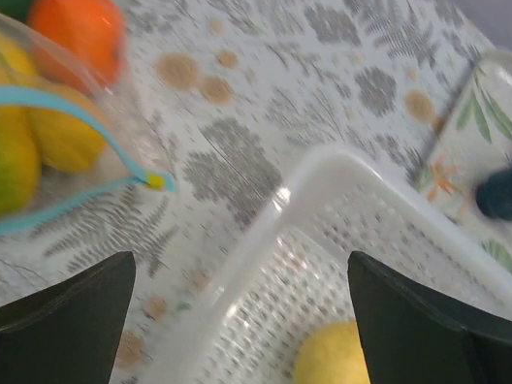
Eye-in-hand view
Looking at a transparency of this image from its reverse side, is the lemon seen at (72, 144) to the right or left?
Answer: Right.
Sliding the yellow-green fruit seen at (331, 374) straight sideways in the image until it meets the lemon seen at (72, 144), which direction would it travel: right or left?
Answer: Left.
